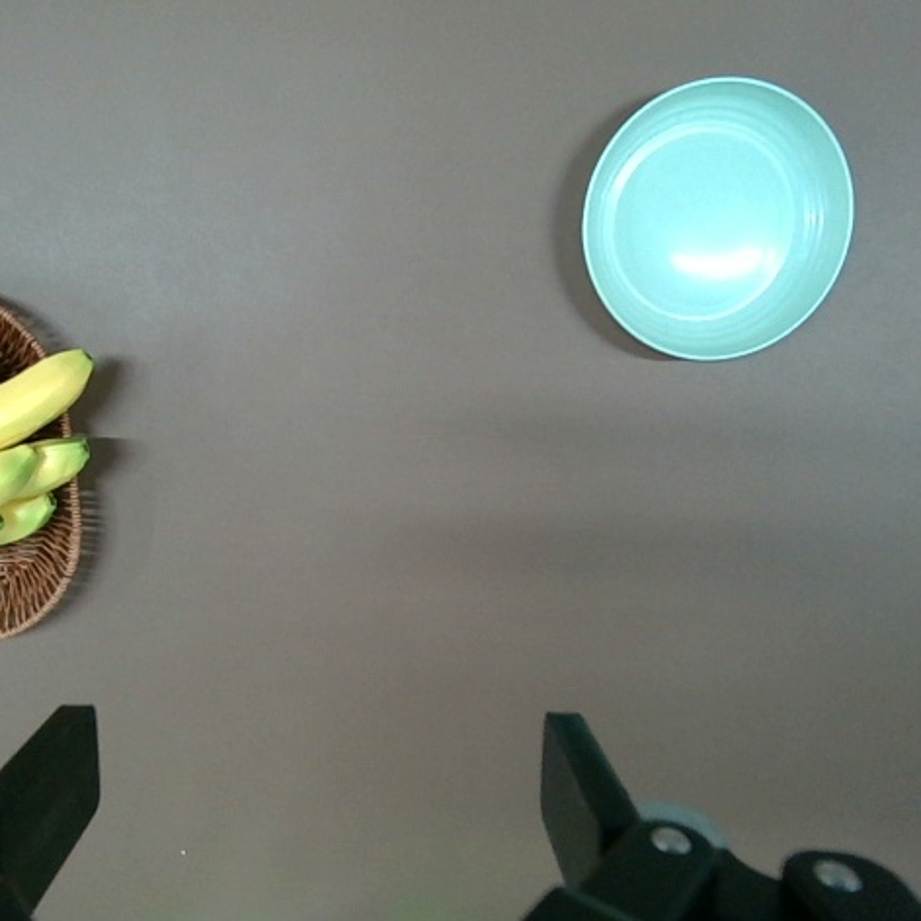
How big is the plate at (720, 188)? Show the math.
Real span: about 19.7 cm
Edge pixels: (617, 320), (819, 117)
Span in the image = sqrt((819 - 617)^2 + (320 - 117)^2) = 286 px
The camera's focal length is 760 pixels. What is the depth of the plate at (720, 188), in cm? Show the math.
Distance = focal length * real span / span in the image = 760 * 19.7 / 286 = 52.3 cm
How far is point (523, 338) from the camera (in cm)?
58.4
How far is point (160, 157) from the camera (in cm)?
55.6
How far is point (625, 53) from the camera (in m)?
0.55
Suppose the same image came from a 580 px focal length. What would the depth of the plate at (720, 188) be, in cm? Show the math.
Distance = focal length * real span / span in the image = 580 * 19.7 / 286 = 40.0 cm
